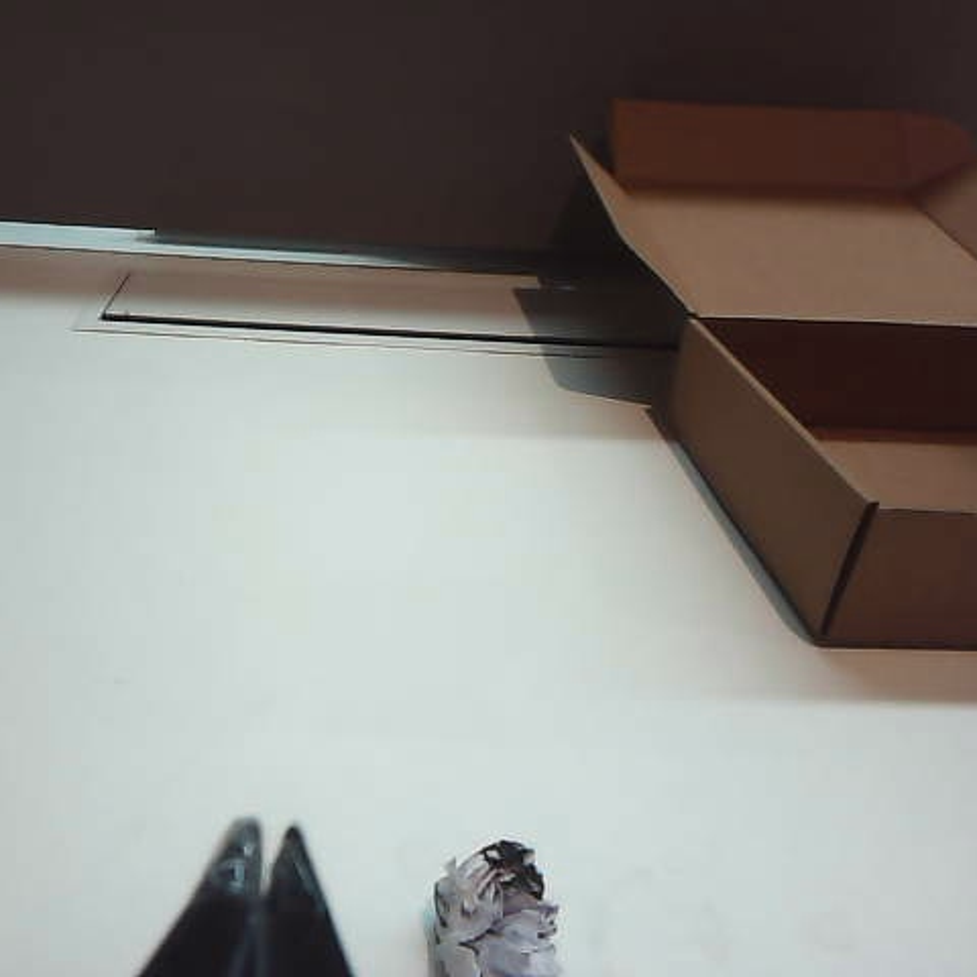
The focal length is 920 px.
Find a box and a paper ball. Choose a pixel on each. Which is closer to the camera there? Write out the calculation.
Box: at (831, 389), depth ≈ 50.1 cm
Paper ball: at (495, 921), depth ≈ 23.2 cm
Depths: 23.2 < 50.1
Closer to the camera: paper ball
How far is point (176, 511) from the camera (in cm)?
41.4
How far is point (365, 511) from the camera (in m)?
0.421
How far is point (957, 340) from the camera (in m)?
0.490
